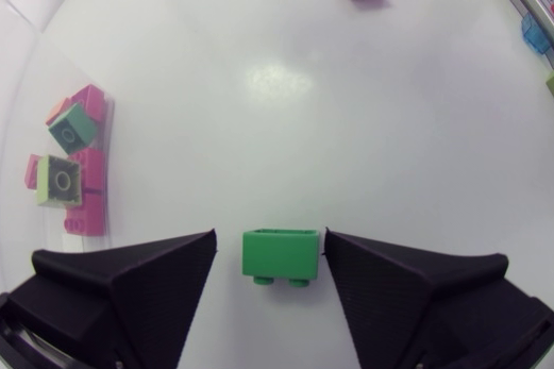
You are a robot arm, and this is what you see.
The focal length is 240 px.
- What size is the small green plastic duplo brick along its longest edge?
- 3.2 cm
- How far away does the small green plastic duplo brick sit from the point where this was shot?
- 9.4 cm
